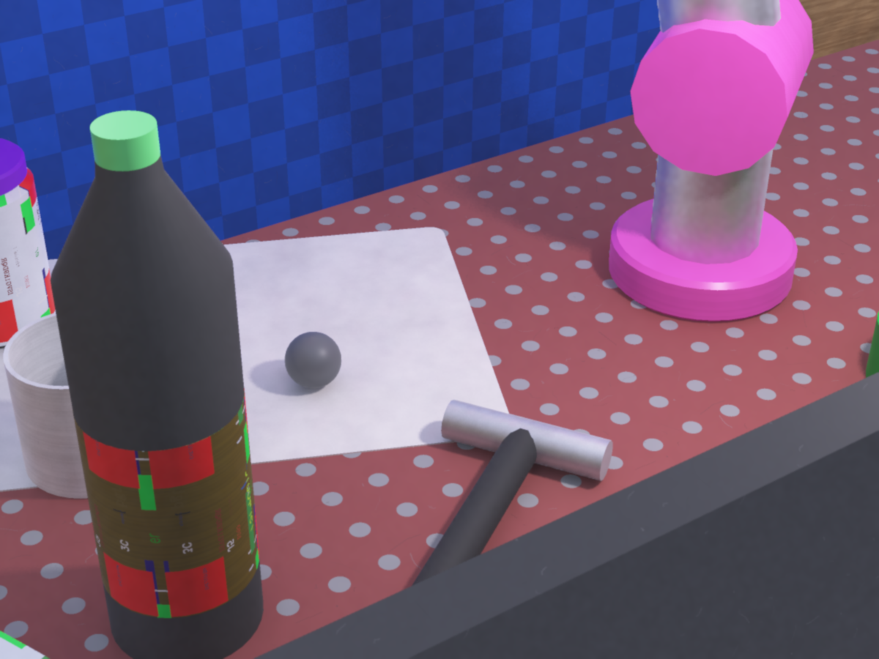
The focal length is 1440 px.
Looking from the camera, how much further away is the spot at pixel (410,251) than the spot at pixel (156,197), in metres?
0.501
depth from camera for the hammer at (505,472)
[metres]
0.897
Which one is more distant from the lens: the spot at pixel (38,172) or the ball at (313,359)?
spot at pixel (38,172)
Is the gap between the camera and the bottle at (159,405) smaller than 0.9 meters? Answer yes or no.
Yes.
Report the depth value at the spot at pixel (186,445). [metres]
0.713
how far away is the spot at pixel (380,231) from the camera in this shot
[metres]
1.196
